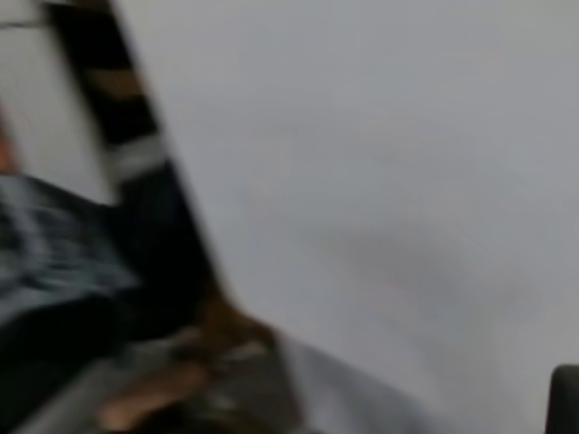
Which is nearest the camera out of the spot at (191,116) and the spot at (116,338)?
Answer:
spot at (191,116)
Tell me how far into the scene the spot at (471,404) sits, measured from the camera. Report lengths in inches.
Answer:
23.1
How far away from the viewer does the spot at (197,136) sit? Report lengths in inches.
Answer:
28.6
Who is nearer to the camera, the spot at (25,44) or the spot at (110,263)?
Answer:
spot at (25,44)
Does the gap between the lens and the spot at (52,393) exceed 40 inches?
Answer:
yep
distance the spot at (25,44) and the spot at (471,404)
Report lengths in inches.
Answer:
35.1
